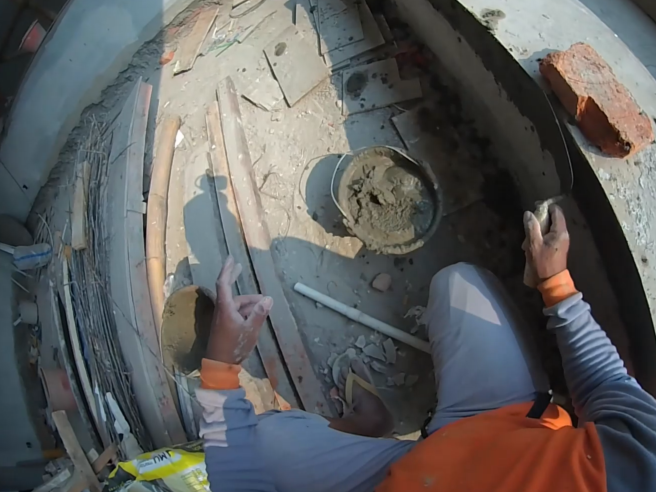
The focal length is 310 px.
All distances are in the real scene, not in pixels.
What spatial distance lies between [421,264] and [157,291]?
0.967 metres

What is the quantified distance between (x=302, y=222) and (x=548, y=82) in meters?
0.745

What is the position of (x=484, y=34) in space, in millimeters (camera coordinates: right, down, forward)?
(273, -388, 407)

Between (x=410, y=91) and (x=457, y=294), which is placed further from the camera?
(x=410, y=91)

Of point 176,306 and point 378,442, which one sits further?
point 176,306

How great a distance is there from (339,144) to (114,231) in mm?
1041

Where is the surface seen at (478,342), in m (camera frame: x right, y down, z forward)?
(0.244, 0.161, 0.446)

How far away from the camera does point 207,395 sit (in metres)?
0.349

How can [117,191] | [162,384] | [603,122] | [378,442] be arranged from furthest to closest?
[117,191]
[162,384]
[378,442]
[603,122]

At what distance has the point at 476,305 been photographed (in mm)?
473

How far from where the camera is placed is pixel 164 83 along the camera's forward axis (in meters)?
1.551

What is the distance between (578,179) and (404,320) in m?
0.538

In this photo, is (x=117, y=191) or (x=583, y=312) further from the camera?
(x=117, y=191)

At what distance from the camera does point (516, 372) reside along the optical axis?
0.404 meters

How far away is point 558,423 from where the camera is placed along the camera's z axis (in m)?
0.330

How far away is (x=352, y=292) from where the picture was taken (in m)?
0.837

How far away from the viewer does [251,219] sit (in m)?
0.929

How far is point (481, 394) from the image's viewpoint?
41.1 centimetres

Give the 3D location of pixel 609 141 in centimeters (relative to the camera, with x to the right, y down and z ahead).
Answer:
(37.2, -14.1, 26.2)

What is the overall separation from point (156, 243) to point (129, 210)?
17.8 centimetres

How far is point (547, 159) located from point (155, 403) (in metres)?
1.323

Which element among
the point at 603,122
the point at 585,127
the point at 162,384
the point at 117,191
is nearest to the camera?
the point at 603,122

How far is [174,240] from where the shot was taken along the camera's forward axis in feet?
3.841
